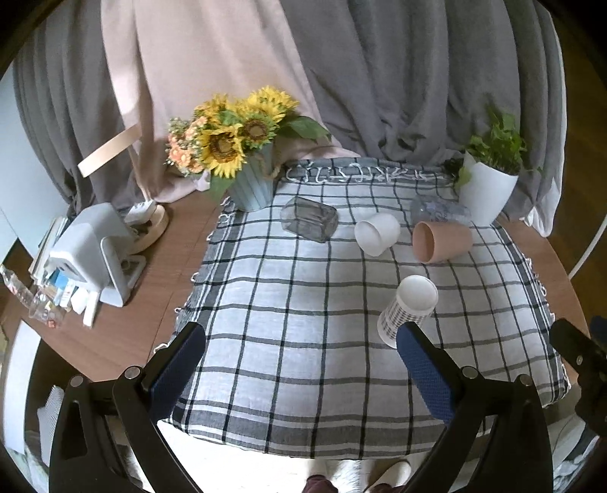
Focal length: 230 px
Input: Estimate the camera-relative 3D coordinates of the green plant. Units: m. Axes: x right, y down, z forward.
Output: (0.396, -0.136, 0.361)
